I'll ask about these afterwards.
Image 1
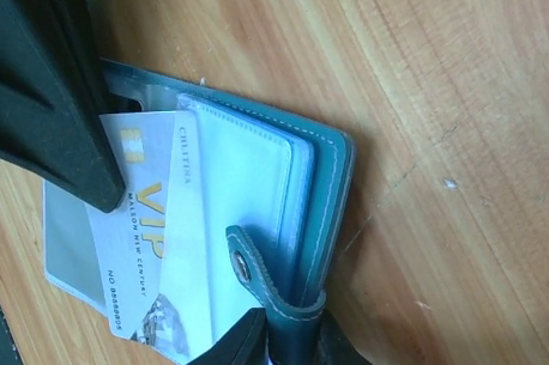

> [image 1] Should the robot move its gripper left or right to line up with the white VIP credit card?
Left.
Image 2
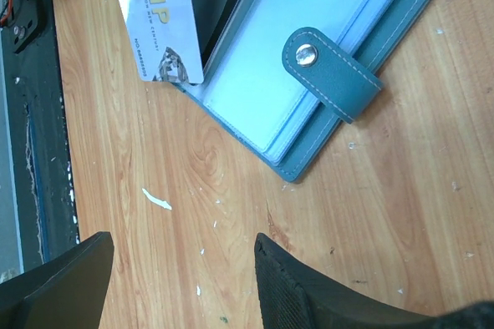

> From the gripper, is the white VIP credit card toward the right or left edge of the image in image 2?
Left.
